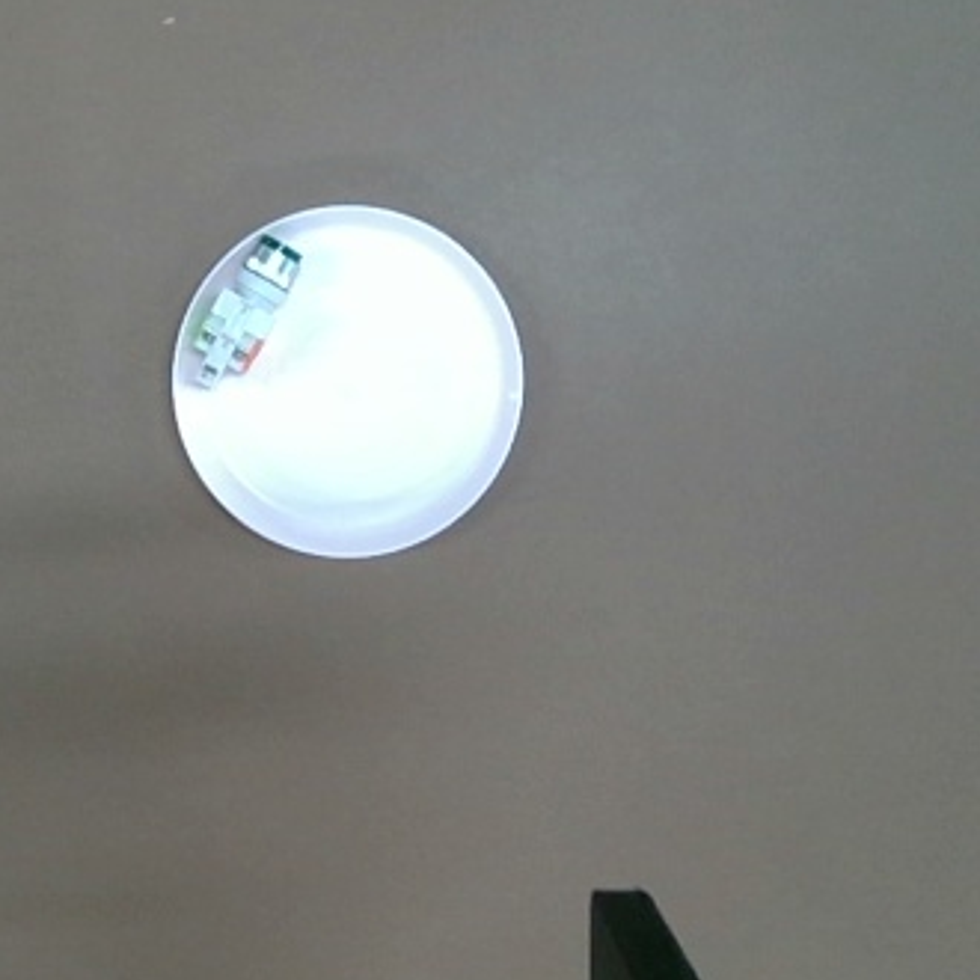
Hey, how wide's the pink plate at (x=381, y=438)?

about 18.5 centimeters

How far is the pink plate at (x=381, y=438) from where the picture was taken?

about 62.3 centimeters

